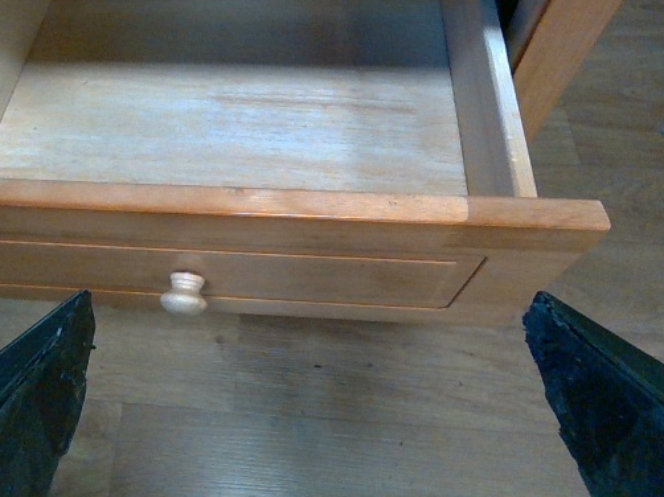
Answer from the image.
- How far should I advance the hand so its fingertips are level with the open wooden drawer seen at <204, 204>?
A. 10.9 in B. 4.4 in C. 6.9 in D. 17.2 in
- B
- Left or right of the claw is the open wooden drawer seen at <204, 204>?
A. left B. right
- A
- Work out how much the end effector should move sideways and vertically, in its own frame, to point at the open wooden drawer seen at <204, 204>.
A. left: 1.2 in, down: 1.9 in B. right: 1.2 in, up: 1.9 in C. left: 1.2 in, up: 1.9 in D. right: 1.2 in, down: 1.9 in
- A
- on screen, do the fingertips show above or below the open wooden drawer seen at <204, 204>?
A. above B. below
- B
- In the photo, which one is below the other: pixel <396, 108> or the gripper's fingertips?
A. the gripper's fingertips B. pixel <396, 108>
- A
